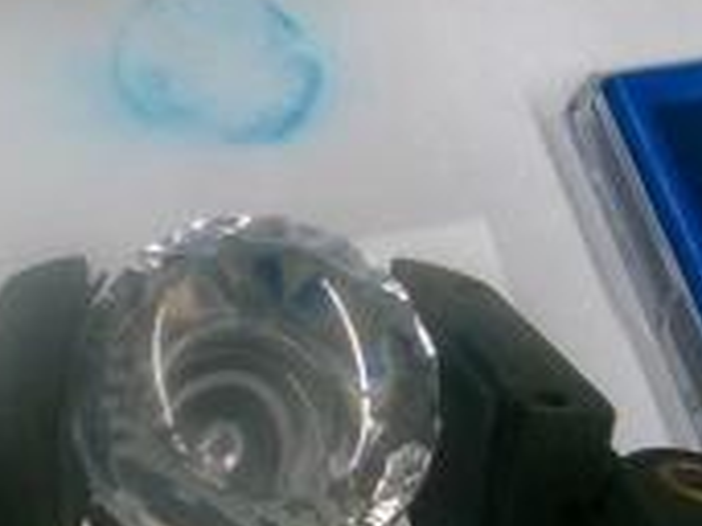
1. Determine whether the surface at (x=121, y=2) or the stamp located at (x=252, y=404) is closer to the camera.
stamp located at (x=252, y=404)
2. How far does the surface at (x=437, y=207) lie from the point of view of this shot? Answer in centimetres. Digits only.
20.5
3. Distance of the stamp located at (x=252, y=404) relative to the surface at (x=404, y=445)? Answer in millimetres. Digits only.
15
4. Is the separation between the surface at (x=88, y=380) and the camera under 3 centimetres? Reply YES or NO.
NO.
